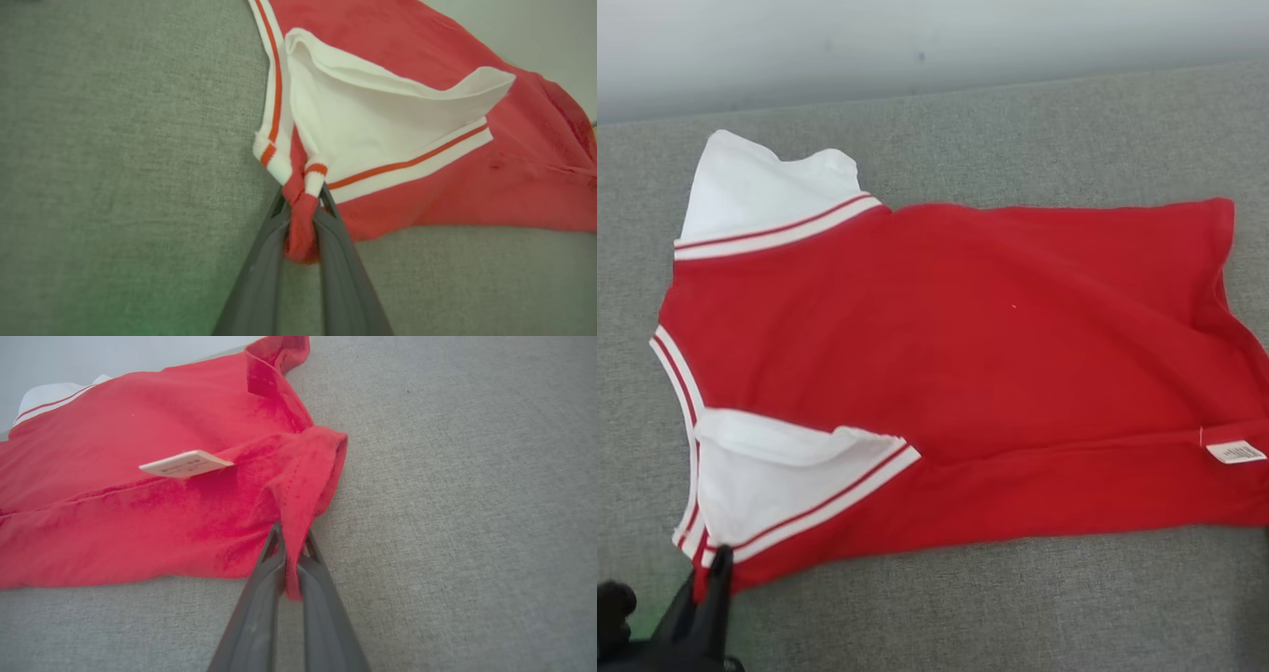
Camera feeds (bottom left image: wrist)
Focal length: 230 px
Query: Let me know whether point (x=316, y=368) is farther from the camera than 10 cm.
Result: yes
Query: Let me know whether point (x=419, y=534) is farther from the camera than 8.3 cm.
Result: yes
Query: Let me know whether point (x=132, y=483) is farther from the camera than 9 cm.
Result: yes
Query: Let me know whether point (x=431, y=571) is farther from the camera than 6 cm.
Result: yes
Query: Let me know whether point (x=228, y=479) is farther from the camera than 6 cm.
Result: yes
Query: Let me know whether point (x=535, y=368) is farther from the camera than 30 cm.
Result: no
